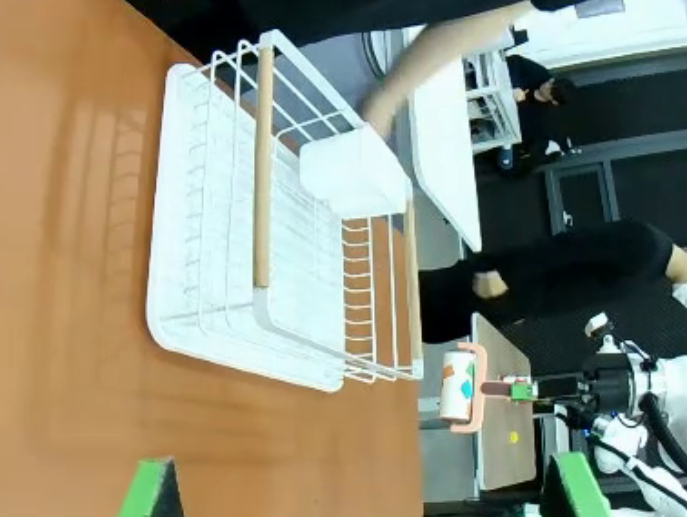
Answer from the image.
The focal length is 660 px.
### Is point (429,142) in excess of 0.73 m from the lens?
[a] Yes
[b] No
a

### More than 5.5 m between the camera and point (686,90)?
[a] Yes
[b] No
b

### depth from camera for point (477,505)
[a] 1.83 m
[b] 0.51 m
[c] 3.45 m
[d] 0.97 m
a

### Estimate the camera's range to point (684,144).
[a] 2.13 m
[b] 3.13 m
b

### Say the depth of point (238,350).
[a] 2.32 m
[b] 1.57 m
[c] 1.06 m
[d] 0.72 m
d

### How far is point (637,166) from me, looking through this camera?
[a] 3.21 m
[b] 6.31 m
a

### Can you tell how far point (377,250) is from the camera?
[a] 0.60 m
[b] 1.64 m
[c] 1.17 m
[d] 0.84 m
c

